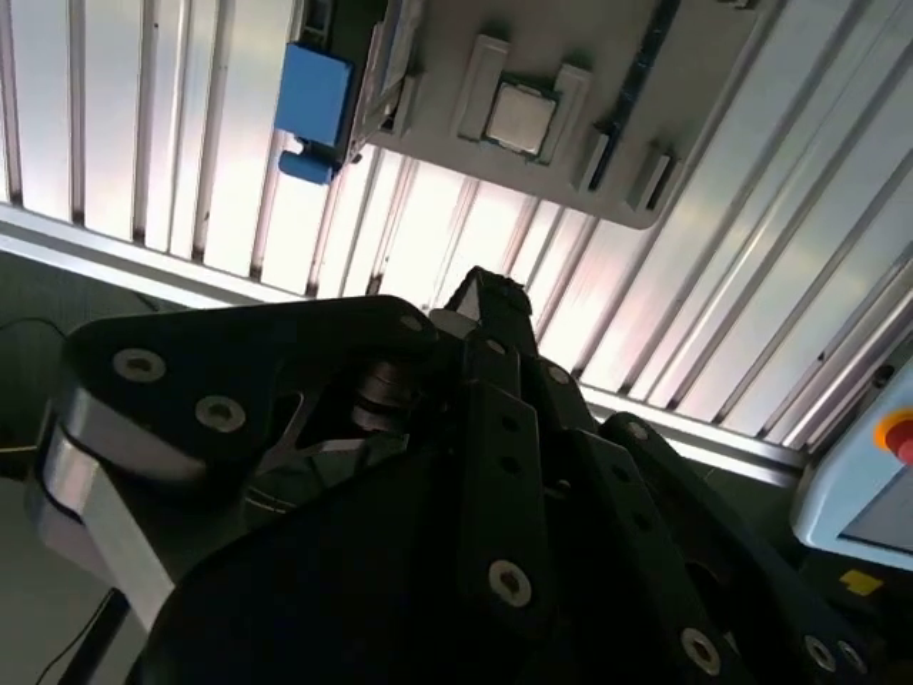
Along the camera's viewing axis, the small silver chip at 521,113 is 0.313 meters out.
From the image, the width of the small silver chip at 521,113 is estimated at 0.032 meters.
